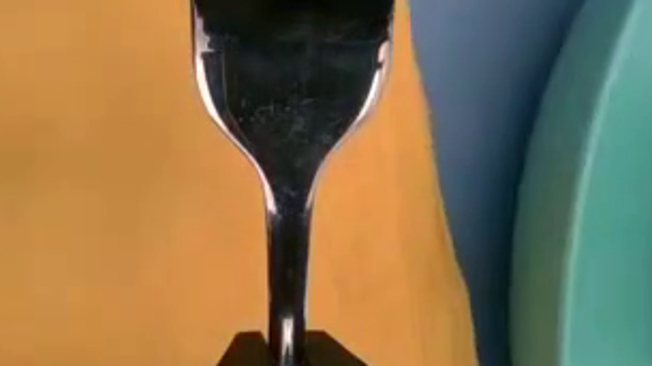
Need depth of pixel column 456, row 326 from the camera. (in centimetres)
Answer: Roughly 19.1 centimetres.
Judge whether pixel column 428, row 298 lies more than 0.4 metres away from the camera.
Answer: No.
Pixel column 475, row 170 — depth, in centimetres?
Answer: Roughly 19.1 centimetres.
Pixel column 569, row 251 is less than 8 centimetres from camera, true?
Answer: No.
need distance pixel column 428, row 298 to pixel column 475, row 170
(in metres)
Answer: Roughly 0.036 metres.
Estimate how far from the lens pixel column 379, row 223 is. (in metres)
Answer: Roughly 0.169 metres.
